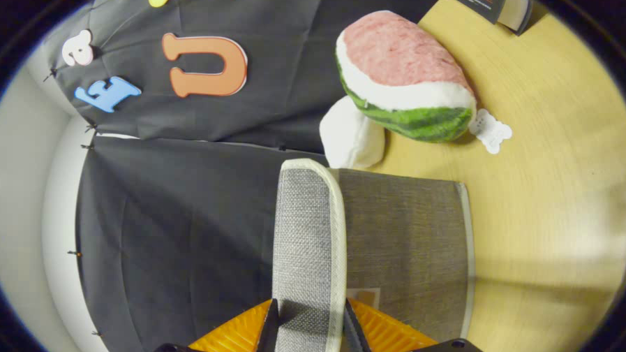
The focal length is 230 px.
**Question:** the spot at column 295, row 45 vs the spot at column 380, row 266, which is further away
Answer in a sentence.
**Answer:** Comparing the spot at column 295, row 45 with the spot at column 380, row 266, the object at greater depth is the spot at column 295, row 45.

**Question:** the spot at column 374, row 272 vs the spot at column 336, row 240, which is further away
Answer in a sentence.
**Answer:** Comparing the spot at column 374, row 272 with the spot at column 336, row 240, the object at greater depth is the spot at column 374, row 272.

**Question:** the spot at column 477, row 258 vs the spot at column 377, row 263, which is further away
Answer in a sentence.
**Answer:** Comparing the spot at column 477, row 258 with the spot at column 377, row 263, the object at greater depth is the spot at column 477, row 258.

